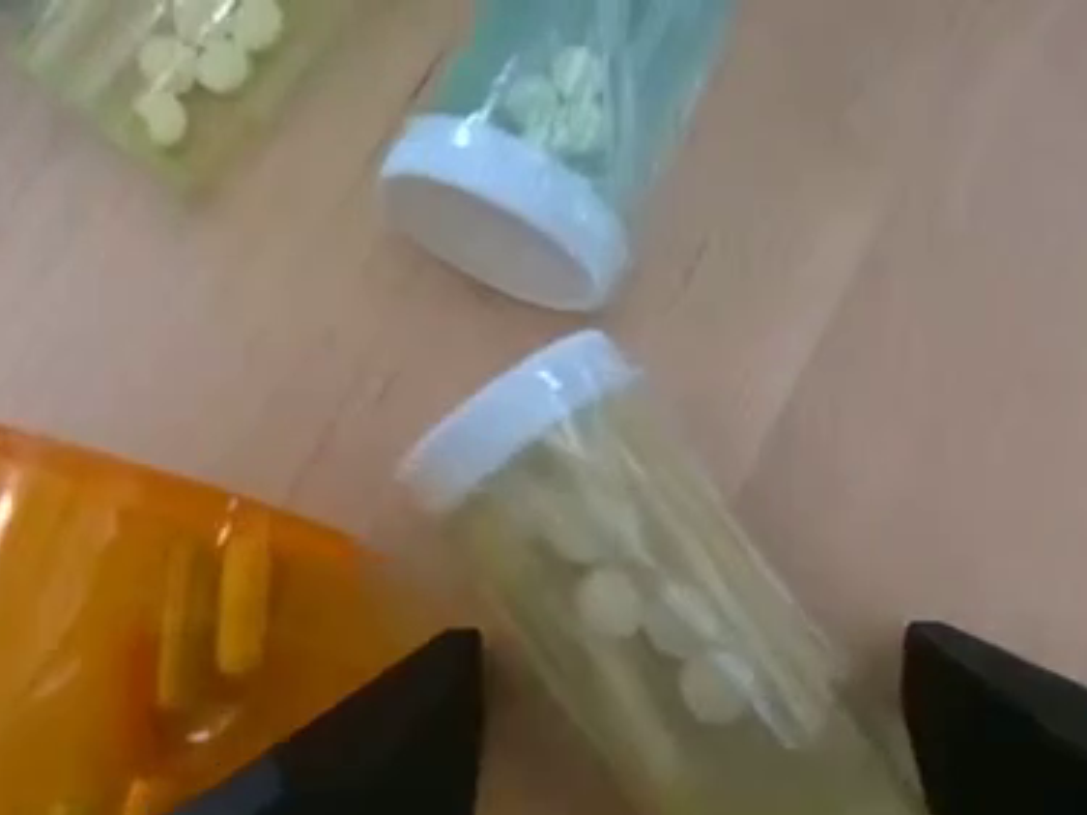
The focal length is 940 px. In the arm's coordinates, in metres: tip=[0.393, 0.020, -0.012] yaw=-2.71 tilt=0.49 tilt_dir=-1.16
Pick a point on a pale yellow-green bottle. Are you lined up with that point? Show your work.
Pale yellow-green bottle: pixel (659, 639)
Going straight down, the gripper lands at: (702, 684)
Offset right in the picture ≈ -0.005 m
Offset up in the picture ≈ 0.006 m
Picture right, in the arm's axes = (cos(yaw), sin(yaw)) = (cos(-2.71), sin(-2.71)) = (-0.908, -0.418)
Picture up, in the arm's axes = (-sin(yaw), cos(yaw)) = (0.418, -0.908)
Move = offset right · picture right + offset up · picture up = -0.005 · (-0.908, -0.418) + 0.006 · (0.418, -0.908) = (0.007, -0.003) m
Goal = tip + move = (0.393, 0.020) + (0.007, -0.003) = (0.400, 0.017) m
Distance to move = √(0.007² + (-0.003)²) = 0.008 m
Lined up (within 0.02 m)? 0.008 < 0.02, so yes
